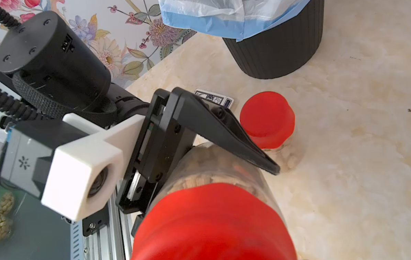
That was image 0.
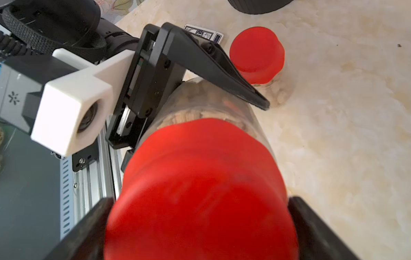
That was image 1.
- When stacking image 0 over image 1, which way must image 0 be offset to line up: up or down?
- up
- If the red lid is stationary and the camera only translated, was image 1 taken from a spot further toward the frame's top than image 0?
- no
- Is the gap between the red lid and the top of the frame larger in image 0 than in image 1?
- yes
